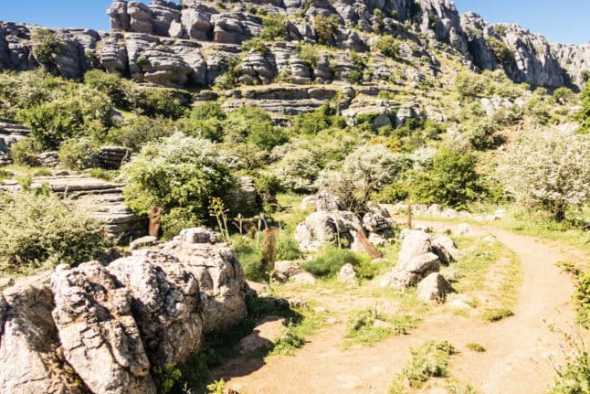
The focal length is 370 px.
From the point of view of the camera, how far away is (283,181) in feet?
102

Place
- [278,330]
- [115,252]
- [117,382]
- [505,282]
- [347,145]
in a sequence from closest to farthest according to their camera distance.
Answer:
[117,382], [278,330], [505,282], [115,252], [347,145]

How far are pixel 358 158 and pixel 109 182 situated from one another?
61.9ft

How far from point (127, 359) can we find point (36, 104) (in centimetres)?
4903

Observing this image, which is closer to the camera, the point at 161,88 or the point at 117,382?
the point at 117,382

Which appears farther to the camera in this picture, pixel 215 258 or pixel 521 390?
pixel 215 258

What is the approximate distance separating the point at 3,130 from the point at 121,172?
18762 millimetres

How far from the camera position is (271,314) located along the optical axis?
415 inches

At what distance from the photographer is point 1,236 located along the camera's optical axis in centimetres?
1222

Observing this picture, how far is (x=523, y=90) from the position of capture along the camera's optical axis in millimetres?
68613

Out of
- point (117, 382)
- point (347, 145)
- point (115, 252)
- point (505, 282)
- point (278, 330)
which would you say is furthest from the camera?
point (347, 145)

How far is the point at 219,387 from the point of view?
637 cm

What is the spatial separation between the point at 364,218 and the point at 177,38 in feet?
248

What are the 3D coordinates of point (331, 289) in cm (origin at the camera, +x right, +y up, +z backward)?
(129, -313, -1274)

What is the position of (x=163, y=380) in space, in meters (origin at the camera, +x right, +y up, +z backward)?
(-2.30, -3.24, -6.75)

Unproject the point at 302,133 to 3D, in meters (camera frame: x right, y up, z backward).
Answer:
(1.24, 9.42, -54.05)

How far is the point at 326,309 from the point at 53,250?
9.05m

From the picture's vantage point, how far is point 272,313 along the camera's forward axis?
10.6 meters

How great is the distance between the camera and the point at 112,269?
7959mm

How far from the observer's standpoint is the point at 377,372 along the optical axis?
7.58 m

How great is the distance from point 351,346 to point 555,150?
59.7ft

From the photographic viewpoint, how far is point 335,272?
45.7 ft
